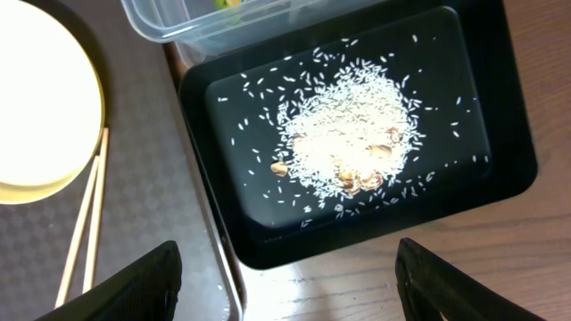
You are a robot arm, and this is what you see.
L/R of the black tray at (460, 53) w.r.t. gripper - right
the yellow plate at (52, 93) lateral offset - left by 8.8 inches
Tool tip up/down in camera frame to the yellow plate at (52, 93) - up
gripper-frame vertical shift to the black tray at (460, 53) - up by 2.0 inches
